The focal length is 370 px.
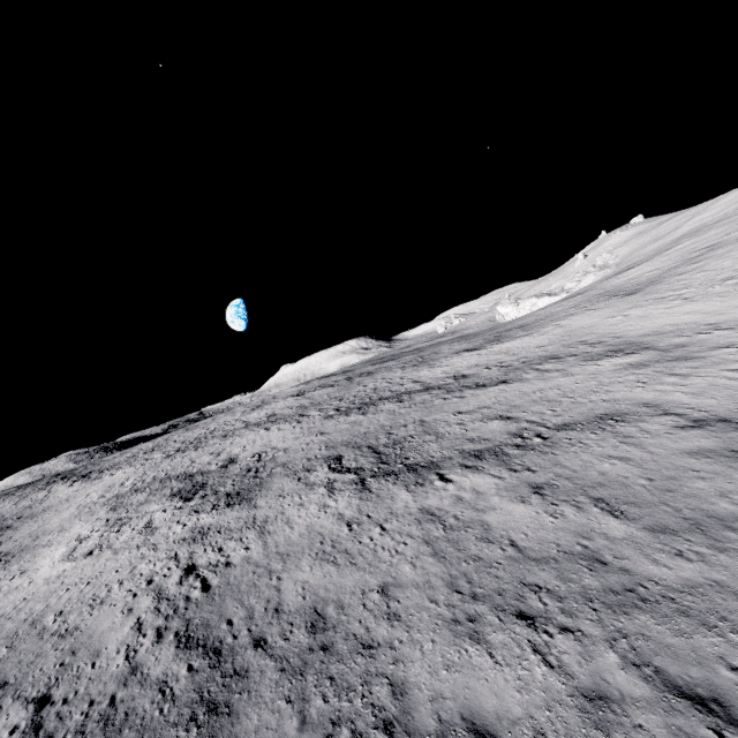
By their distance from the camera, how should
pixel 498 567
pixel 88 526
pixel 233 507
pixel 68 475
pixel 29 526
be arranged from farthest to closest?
pixel 68 475 > pixel 29 526 > pixel 88 526 > pixel 233 507 > pixel 498 567

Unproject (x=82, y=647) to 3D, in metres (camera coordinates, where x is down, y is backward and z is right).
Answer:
(10.02, -13.28, -10.31)

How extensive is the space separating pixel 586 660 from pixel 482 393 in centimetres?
2186

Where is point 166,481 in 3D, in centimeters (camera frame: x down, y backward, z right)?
(1066, -3500, -1920)

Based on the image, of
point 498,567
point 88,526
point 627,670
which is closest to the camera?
point 627,670

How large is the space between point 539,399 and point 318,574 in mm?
17754

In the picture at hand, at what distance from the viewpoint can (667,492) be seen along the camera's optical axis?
12633mm

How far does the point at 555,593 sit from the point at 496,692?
319cm

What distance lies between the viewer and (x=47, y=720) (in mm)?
10555

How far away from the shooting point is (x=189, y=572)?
16125 millimetres

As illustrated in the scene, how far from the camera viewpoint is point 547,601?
9.84m

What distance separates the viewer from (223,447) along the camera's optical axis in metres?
41.4

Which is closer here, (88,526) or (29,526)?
(88,526)

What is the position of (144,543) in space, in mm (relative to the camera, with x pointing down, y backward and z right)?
(9913, -20938, -12726)

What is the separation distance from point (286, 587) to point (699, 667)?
1140 cm

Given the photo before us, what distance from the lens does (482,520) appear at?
13.9 metres

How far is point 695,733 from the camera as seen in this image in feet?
21.4

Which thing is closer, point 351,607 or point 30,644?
point 351,607

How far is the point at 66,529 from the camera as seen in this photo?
3105cm

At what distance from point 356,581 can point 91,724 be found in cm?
789

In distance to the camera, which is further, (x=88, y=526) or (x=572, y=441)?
(x=88, y=526)

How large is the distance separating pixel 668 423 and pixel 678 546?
8420 mm

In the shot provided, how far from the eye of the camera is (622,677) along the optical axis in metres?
7.67
